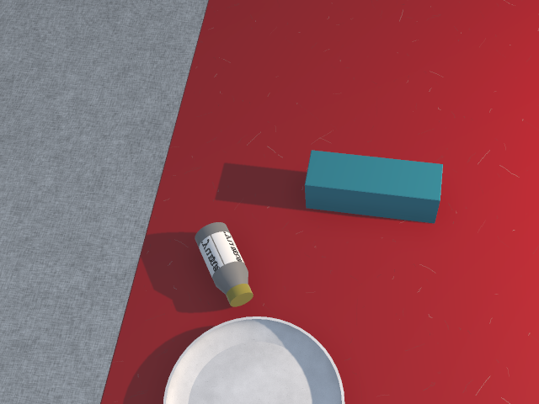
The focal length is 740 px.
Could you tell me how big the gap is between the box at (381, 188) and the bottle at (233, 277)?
about 10.6 centimeters
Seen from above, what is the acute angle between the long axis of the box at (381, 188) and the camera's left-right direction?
about 10°
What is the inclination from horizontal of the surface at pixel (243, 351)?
about 0°
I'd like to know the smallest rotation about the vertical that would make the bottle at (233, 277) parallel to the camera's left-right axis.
about 66°
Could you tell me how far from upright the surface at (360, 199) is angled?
about 0°
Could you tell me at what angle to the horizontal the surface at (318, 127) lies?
about 0°
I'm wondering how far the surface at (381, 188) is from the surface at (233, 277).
about 21.1 centimeters
